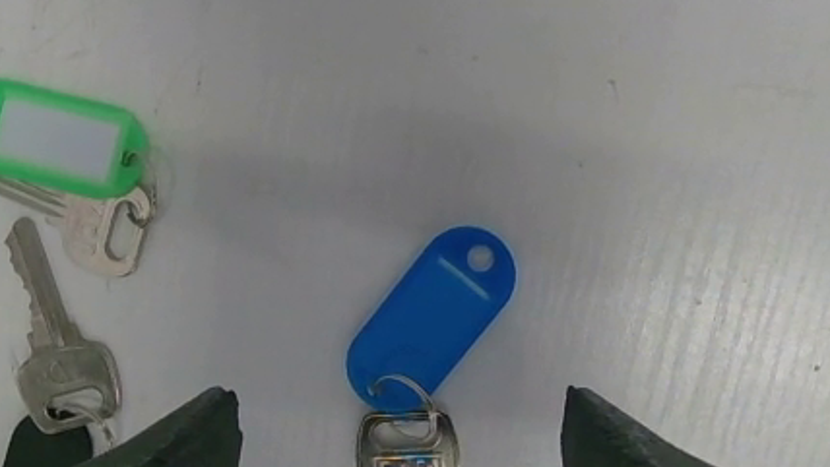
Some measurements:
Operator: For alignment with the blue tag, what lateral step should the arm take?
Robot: That's 1.0 centimetres right.
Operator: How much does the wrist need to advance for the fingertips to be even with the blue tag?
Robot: 3.1 centimetres along the approach axis.
